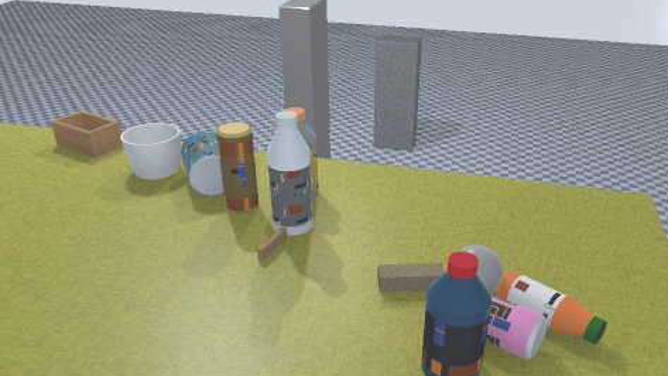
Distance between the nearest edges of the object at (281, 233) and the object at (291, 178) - 0.8 centimeters
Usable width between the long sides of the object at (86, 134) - 5.4 centimeters
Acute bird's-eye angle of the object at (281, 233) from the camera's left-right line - 63 degrees
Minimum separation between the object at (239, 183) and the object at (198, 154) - 1.7 centimeters
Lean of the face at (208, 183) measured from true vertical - 0 degrees
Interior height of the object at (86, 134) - 4.2 centimeters
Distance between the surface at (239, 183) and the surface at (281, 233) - 11.8 centimeters
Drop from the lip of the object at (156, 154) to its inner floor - 6.2 centimeters
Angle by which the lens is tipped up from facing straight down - 62 degrees
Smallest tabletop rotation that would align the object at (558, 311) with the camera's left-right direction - 47 degrees
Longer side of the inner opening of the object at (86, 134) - 9.4 centimeters
